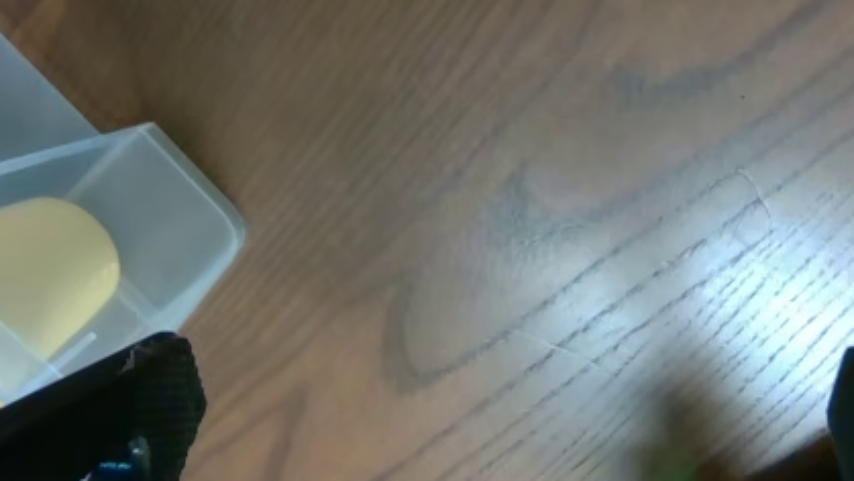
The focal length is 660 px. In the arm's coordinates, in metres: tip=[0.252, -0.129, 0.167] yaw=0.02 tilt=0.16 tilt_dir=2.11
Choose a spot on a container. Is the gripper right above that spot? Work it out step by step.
Container: pixel (86, 188)
Spot straight below the gripper: (544, 117)
Offset right in the picture ≈ -0.205 m
Offset up in the picture ≈ -0.039 m
Picture right, in the arm's axes = (cos(yaw), sin(yaw)) = (cos(0.02), sin(0.02)) = (1.000, 0.020)
Picture up, in the arm's axes = (-sin(yaw), cos(yaw)) = (-0.020, 1.000)
Move = offset right × picture right + offset up × picture up = -0.205 × (1.000, 0.020) + (-0.039) × (-0.020, 1.000) = (-0.204, -0.043) m
Target = tip + move = (0.252, -0.129) + (-0.204, -0.043) = (0.048, -0.172) m
Distance to move = √((-0.204)² + (-0.043)²) = 0.208 m
Lined up (within 0.02 m)? 0.208 ≥ 0.02, so no
